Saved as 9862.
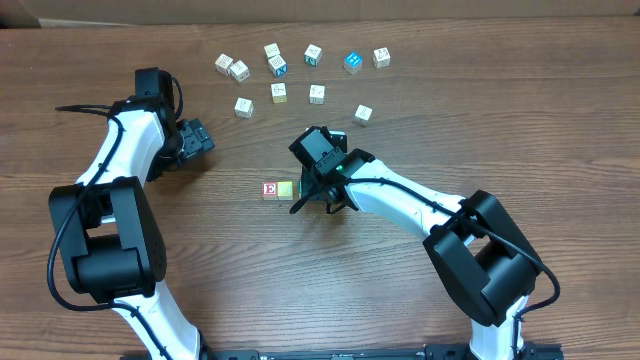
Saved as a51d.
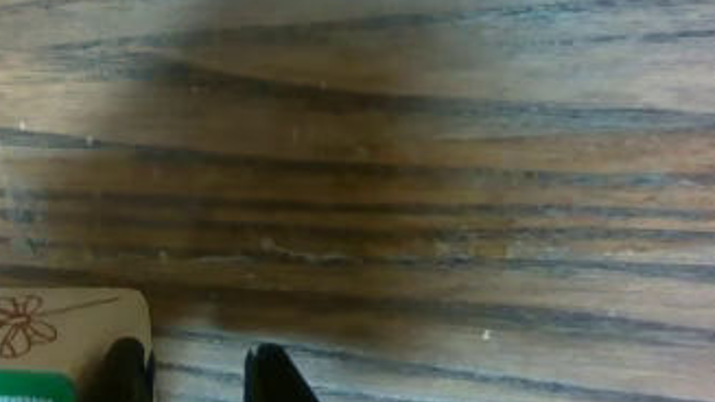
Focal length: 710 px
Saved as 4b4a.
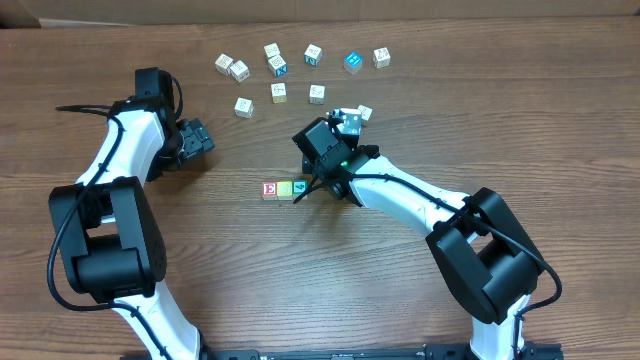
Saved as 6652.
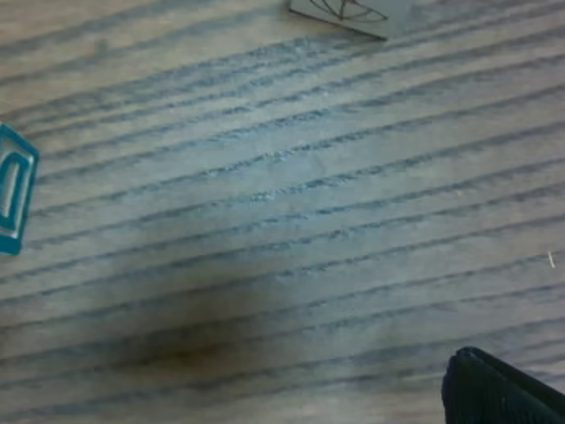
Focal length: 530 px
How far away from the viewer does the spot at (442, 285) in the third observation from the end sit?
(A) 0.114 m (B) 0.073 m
A

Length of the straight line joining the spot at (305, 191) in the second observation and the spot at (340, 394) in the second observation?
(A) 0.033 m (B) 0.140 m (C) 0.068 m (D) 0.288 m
A

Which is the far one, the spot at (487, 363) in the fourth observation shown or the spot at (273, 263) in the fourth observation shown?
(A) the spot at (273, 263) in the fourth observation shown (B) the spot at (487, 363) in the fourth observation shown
A

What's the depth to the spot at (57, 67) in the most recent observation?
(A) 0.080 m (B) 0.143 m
B

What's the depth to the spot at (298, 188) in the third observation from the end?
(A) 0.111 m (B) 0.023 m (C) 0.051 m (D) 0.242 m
A

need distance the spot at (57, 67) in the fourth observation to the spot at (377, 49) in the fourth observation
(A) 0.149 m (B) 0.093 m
B

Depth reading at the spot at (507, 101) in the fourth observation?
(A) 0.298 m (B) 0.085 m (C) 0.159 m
C

